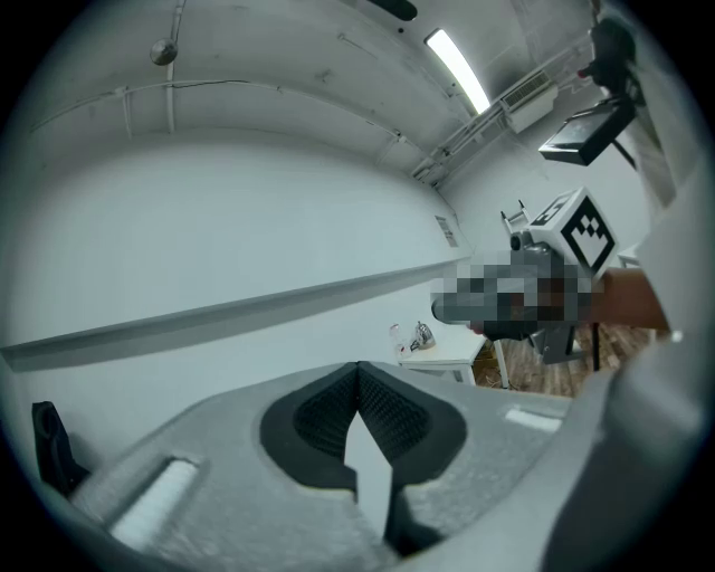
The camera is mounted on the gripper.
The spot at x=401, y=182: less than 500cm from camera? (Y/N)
Y

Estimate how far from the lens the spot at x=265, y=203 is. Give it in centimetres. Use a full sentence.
From the viewpoint of this photo, the spot at x=265, y=203 is 96.1cm away.

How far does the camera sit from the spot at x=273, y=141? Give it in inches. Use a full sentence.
In camera coordinates, the spot at x=273, y=141 has a depth of 46.1in.

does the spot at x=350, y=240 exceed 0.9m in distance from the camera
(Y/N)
Y

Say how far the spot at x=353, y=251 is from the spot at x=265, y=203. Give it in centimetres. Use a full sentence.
In the real scene, the spot at x=353, y=251 and the spot at x=265, y=203 are separated by 69.4cm, point to point.

